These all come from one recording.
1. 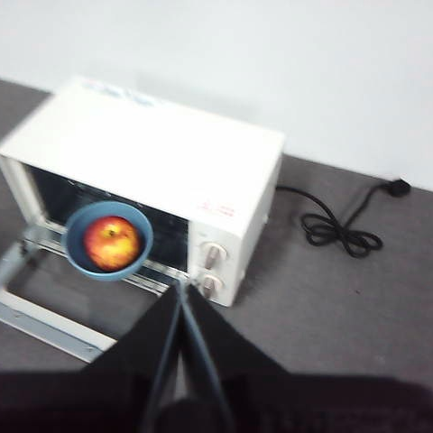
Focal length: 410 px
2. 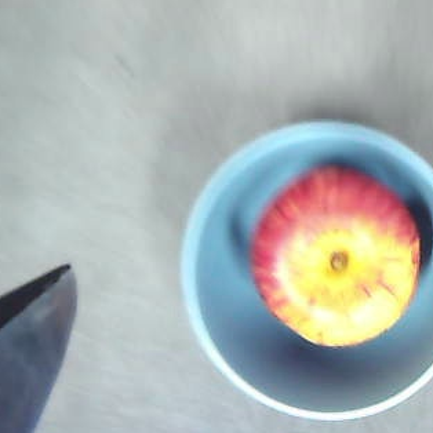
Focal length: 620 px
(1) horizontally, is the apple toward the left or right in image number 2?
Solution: Right
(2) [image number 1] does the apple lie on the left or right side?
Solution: Left
